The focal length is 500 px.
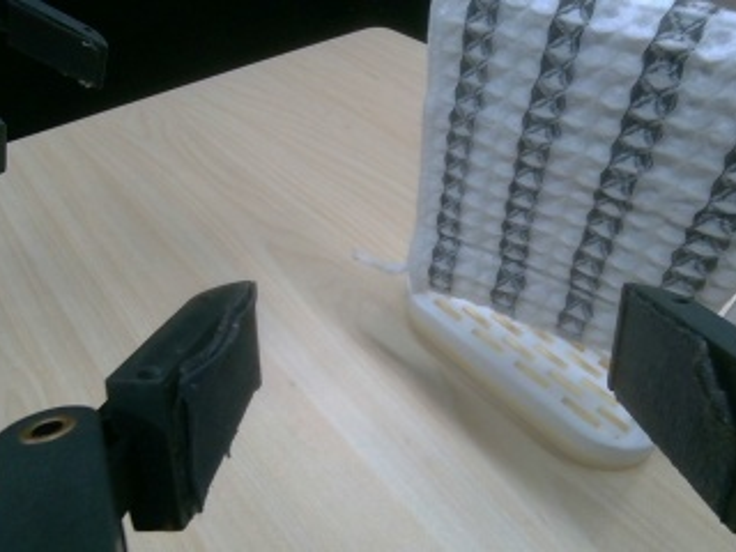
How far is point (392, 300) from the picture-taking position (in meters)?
0.33

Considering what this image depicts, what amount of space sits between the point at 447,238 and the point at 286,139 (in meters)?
0.28

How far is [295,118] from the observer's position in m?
0.50

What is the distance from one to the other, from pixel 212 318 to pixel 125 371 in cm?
1.7

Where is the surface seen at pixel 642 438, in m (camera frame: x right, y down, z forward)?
(0.131, 0.077, 0.231)

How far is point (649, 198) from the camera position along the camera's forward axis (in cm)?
16.8

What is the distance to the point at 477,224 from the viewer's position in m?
0.23

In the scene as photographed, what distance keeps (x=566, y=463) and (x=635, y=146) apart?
16.5cm

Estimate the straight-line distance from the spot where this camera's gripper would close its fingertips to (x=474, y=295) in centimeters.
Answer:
14.3

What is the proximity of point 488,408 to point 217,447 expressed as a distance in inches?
8.67

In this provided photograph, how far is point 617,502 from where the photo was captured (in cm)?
23.6

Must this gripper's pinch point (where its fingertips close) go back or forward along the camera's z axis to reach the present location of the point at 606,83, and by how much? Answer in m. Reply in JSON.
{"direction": "forward", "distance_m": 0.048}

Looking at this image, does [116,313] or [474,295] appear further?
[116,313]

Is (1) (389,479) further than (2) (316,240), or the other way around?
(2) (316,240)

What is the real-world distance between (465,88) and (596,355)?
0.559ft

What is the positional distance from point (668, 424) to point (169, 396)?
7.9 cm

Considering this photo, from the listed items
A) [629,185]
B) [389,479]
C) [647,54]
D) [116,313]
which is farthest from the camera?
[116,313]

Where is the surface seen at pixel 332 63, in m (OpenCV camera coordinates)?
(-0.041, -0.248, 0.584)

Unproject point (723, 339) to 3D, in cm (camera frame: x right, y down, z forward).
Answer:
(5.3, 0.9, 7.2)

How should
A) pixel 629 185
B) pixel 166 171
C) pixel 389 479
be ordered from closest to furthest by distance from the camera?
pixel 629 185, pixel 389 479, pixel 166 171

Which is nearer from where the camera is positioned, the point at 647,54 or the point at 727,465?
the point at 727,465

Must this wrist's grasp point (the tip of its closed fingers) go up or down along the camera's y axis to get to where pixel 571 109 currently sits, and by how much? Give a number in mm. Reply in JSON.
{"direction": "up", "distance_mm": 67}

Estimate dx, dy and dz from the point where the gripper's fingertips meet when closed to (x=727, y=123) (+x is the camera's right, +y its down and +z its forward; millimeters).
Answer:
(92, -53, 29)

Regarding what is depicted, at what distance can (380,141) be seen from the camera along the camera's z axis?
465 mm

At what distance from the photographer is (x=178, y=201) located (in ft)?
1.34

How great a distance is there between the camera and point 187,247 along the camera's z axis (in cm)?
37.1

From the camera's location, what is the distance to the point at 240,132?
481mm
